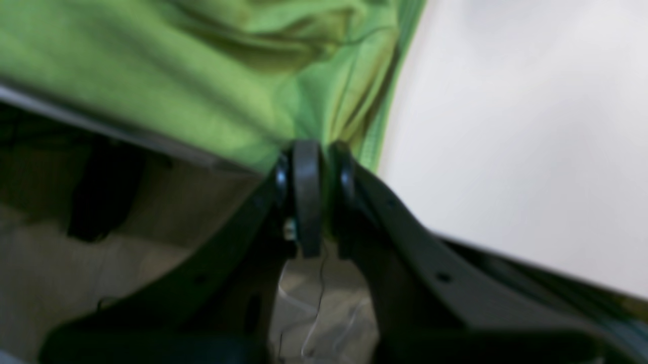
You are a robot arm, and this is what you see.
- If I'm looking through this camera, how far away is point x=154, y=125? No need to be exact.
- 11 cm
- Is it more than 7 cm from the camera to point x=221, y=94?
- Yes
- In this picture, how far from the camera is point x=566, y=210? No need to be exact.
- 18 cm
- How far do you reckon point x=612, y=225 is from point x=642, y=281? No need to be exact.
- 9 cm
